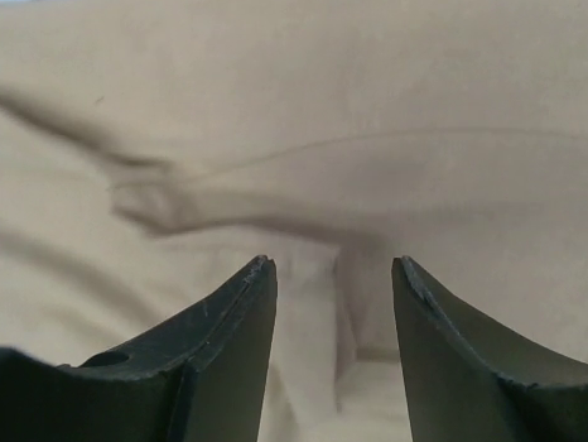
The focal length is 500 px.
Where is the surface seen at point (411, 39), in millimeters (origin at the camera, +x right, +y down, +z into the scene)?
(42, -64, 172)

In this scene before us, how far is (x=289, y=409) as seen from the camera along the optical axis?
0.23 m

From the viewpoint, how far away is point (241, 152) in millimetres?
201

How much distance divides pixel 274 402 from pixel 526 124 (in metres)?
0.16

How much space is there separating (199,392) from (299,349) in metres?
0.15

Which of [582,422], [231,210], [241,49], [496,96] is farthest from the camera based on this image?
[231,210]

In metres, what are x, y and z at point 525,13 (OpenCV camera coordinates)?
(0.078, -0.070, 0.159)

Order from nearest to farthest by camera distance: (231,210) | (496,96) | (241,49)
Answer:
(496,96)
(241,49)
(231,210)

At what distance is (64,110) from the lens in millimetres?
217

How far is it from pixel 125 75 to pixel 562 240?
0.598ft

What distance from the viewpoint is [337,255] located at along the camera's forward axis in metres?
0.20

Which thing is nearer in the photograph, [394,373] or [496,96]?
[496,96]

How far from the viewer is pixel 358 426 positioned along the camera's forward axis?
0.22 m

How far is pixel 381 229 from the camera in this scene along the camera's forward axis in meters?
0.19

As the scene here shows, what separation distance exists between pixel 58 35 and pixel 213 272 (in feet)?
0.38

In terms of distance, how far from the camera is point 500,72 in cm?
16.6

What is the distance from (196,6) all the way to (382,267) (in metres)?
0.12

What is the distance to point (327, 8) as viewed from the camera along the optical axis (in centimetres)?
17.7

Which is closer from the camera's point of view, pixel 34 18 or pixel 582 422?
pixel 582 422

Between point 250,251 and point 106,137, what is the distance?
7.8 cm

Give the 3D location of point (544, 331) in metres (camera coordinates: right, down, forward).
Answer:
(0.099, 0.044, 0.188)

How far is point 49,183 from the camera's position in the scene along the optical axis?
0.23m

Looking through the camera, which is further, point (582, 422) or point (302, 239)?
point (302, 239)
